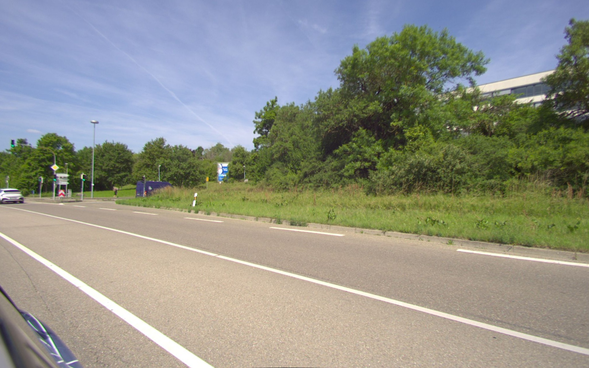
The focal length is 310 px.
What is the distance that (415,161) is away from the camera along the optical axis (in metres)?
16.4

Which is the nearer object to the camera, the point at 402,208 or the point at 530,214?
the point at 530,214

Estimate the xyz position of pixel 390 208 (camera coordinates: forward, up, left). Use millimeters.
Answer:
(12194, -973, -4017)

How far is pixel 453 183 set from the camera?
15.3 metres

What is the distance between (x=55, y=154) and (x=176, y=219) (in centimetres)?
6508

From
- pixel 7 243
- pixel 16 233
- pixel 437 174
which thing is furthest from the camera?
pixel 437 174

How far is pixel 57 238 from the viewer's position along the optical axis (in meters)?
9.28

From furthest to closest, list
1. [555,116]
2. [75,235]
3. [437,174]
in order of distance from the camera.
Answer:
[555,116]
[437,174]
[75,235]

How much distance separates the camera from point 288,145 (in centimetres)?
2988

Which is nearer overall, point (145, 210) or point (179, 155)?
point (145, 210)

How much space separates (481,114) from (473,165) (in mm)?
6326

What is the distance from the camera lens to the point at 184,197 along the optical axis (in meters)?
26.1

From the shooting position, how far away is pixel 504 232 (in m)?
6.79

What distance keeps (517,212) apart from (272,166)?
23.1 meters

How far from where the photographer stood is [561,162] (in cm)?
1247

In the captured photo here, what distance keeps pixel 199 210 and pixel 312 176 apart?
1036cm

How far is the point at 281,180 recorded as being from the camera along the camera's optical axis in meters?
26.7

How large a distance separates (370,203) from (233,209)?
25.8ft

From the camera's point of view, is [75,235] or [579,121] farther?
[579,121]

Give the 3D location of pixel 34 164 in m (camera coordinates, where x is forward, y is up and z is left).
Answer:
(60.76, 3.53, 50.70)

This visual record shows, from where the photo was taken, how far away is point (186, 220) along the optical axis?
14111 mm

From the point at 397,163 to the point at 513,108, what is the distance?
9091mm

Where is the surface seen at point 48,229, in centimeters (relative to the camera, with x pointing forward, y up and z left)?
(1177, -172, 929)
